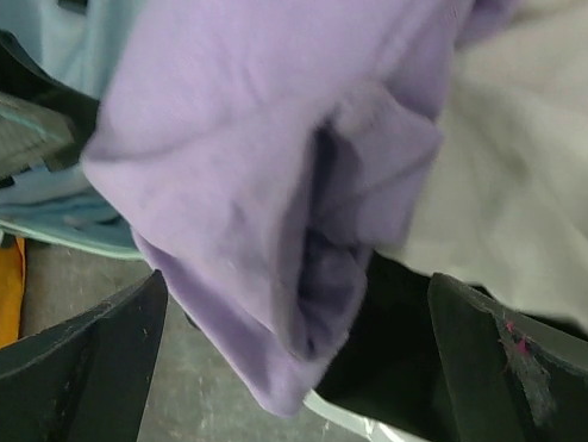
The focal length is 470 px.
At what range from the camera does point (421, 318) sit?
7.38 inches

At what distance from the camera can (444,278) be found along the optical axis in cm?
13.9

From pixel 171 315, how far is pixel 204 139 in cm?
28.8

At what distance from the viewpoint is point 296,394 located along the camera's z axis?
0.577ft

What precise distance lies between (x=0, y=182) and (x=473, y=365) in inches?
11.18

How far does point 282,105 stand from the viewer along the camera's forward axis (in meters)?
0.152

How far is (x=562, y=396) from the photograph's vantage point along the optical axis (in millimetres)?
74

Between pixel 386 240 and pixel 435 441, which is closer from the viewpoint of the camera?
pixel 386 240

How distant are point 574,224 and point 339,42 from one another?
0.292 feet

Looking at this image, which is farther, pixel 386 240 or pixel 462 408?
pixel 386 240

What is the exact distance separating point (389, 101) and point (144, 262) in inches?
14.85

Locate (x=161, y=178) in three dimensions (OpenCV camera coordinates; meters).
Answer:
(-0.052, -0.017, 0.184)

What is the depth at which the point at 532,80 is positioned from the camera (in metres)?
0.161

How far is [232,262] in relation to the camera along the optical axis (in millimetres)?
163

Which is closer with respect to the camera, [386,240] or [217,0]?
[386,240]

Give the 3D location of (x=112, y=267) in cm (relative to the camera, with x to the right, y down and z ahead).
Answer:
(-18.7, 4.8, 48.3)

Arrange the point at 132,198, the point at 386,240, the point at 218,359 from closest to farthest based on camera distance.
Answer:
the point at 386,240, the point at 132,198, the point at 218,359

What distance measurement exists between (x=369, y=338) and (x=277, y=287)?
0.210 feet

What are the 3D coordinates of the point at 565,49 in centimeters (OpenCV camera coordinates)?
(9.7, -6.1, 16.3)

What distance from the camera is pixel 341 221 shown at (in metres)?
0.146

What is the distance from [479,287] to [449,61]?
0.232 feet

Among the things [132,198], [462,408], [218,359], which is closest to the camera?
[462,408]

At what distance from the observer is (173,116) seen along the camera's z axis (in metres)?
0.194
